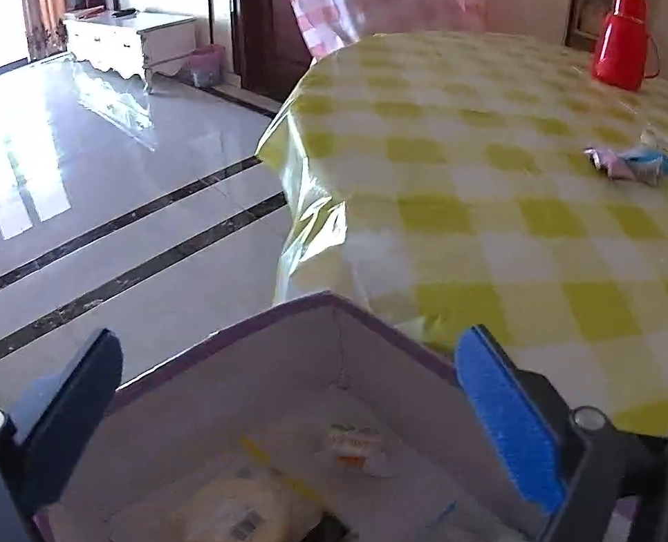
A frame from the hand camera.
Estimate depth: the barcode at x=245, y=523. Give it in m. Roughly 0.241 m.
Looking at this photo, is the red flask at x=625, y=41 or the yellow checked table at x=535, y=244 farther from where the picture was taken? The red flask.
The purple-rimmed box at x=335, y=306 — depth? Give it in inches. Roughly 12.0 in.
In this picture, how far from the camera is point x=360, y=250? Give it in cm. Roughly 31.9 cm.
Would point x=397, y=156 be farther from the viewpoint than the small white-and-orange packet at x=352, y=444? Yes.
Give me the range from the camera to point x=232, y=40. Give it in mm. Roughly 2498 mm.
